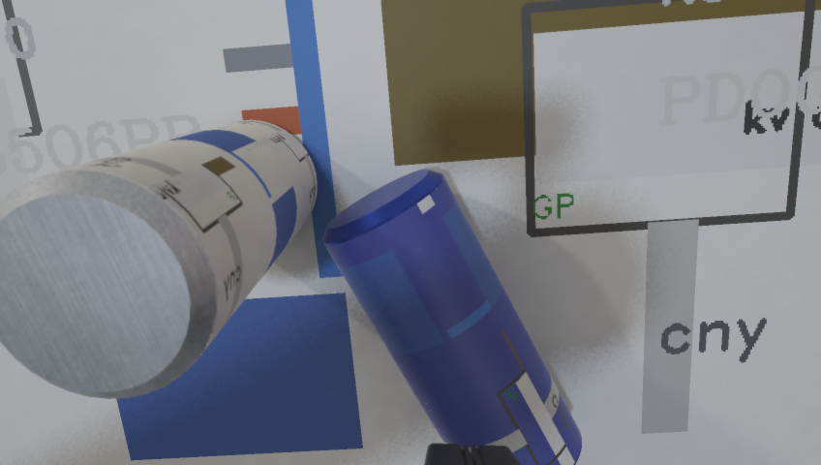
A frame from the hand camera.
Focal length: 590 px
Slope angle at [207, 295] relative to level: 45 deg
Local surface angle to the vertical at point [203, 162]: 0 deg
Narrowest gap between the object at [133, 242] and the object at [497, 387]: 9 mm
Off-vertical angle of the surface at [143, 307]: 90 deg
